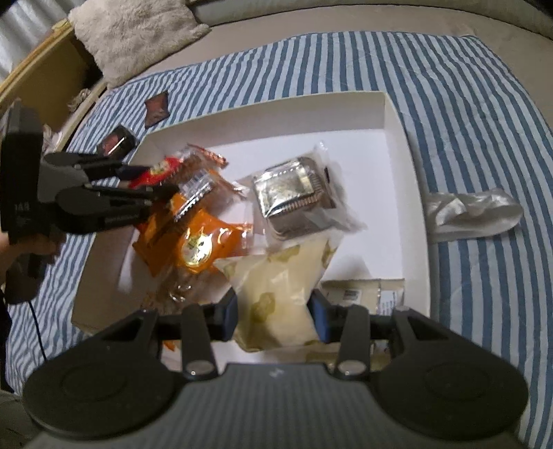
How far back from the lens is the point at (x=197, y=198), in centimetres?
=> 24.0 centimetres
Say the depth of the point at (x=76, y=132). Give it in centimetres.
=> 54.8 centimetres
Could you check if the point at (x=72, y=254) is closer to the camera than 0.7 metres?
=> yes
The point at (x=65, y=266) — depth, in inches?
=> 12.2 inches
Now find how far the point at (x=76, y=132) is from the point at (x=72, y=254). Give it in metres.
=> 0.481 metres
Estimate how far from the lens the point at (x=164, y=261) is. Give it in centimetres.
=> 23.5 centimetres
